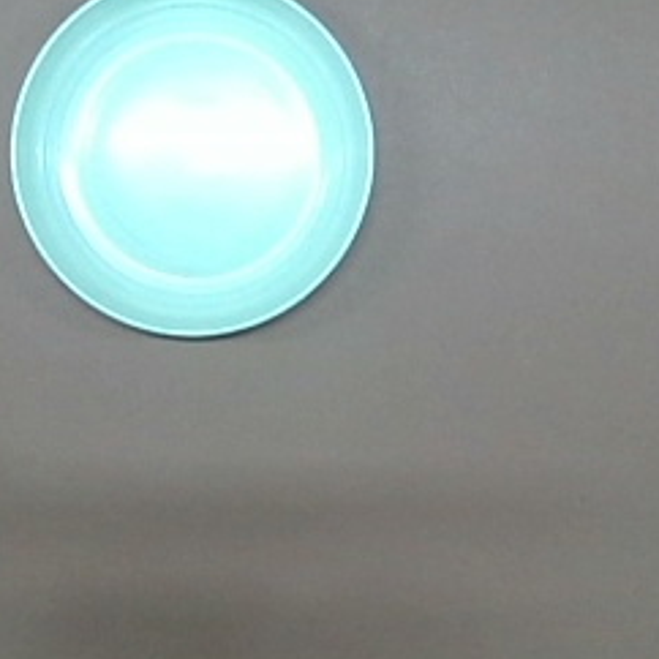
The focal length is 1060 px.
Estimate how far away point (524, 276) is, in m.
0.600
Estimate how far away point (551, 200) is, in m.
0.598
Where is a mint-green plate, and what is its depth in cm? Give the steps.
Location: (189, 126)
Edge pixels: (12, 153), (371, 153)
Apparent span = 371 − 12 = 359 px
True span ≈ 19.6 cm
Depth = focal length × true span ÷ apparent span = 1060 × 19.6 ÷ 359 = 57.9 cm
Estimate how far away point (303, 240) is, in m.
0.586
